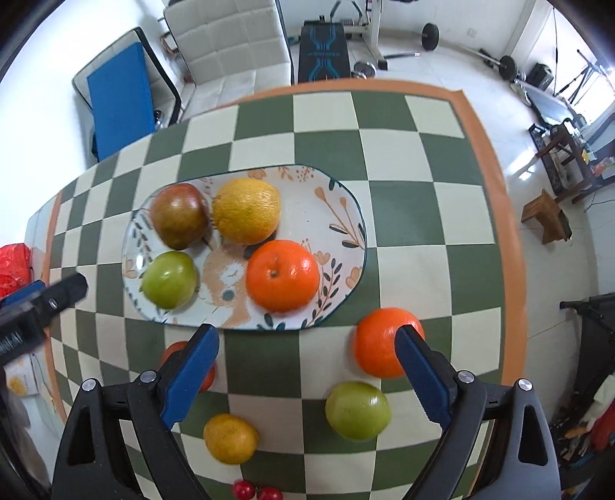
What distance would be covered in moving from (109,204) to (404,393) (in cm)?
49.0

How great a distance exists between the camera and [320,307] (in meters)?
0.205

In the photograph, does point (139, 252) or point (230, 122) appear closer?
point (139, 252)

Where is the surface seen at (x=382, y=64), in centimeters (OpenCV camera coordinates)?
(51.6, -132.2, 111.6)

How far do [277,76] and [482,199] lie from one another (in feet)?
2.632

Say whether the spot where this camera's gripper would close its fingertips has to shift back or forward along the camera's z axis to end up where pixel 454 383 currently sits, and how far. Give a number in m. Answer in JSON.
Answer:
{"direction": "back", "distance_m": 0.065}

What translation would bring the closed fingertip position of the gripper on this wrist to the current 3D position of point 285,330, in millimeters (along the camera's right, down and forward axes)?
(-20, 32, 96)

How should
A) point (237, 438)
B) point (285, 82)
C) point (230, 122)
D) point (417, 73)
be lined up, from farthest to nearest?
point (417, 73), point (285, 82), point (230, 122), point (237, 438)

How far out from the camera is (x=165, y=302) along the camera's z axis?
199 mm

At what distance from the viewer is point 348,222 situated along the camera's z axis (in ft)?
0.709

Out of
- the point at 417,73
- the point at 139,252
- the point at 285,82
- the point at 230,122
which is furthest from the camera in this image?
the point at 417,73

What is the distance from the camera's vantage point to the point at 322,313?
19.9 centimetres

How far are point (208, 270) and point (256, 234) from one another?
81 millimetres

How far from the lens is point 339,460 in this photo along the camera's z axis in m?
0.194

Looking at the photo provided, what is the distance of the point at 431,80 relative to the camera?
1.104m

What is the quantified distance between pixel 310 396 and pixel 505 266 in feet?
0.880

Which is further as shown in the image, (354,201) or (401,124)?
(401,124)

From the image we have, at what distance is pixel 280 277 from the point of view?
0.178 metres

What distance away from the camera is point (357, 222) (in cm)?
20.9

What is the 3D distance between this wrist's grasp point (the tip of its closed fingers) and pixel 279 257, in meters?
0.068

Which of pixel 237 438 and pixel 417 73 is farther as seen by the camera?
pixel 417 73

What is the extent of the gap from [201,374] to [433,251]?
0.234m

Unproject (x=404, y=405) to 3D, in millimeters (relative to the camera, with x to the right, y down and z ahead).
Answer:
(104, 152, 200)

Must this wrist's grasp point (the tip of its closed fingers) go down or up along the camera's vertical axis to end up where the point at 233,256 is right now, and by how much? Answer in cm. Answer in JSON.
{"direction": "up", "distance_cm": 4.1}

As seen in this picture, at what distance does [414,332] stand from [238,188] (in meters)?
0.165

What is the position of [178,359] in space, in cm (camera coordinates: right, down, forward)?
(-5.2, 4.0, 8.0)

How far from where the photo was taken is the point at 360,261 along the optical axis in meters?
0.202
